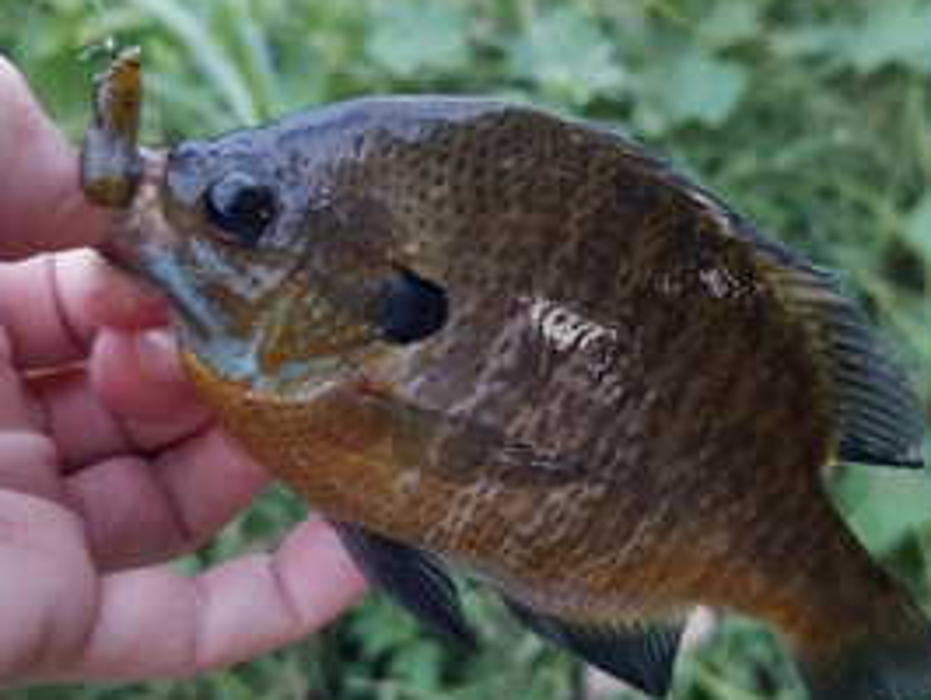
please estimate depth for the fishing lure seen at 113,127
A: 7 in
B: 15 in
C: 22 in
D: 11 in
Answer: B
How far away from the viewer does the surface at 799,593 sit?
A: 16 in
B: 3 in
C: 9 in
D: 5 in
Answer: A
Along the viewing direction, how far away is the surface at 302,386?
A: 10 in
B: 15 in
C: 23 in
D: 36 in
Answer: B
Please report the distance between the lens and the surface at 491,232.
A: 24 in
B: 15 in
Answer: B
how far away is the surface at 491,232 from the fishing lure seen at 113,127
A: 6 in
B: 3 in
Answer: B
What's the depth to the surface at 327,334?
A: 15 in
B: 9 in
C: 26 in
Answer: A
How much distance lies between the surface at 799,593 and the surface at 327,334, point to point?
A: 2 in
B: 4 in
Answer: B
